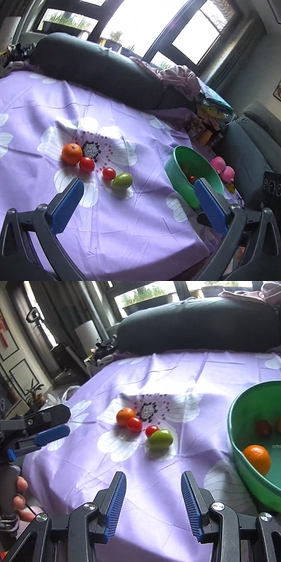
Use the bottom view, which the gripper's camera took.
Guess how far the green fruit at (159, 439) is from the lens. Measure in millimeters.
263

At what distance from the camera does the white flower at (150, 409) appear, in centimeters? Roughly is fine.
35

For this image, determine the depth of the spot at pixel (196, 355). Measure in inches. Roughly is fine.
20

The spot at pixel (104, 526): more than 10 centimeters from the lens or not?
nope

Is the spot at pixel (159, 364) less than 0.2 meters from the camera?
nope

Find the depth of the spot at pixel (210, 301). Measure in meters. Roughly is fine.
0.49

